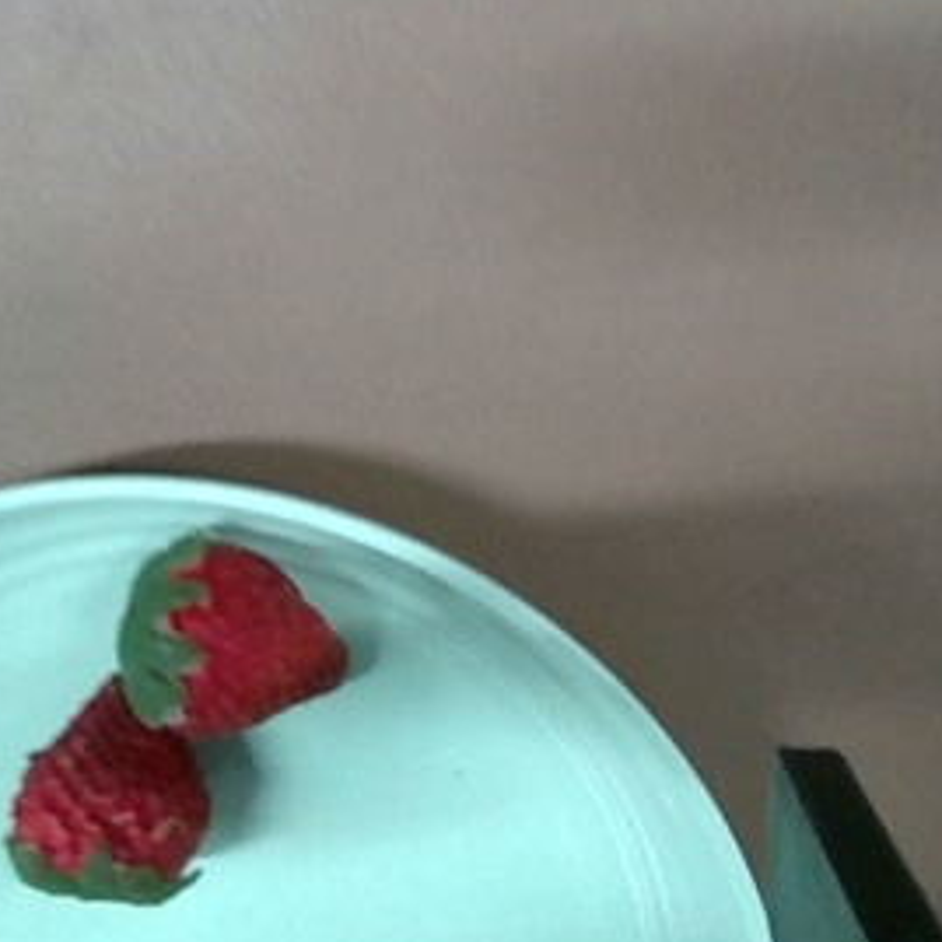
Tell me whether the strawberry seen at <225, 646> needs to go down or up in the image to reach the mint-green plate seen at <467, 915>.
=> down
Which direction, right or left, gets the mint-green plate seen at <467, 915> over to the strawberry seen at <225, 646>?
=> left
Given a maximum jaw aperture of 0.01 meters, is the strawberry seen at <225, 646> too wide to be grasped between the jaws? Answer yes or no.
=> yes
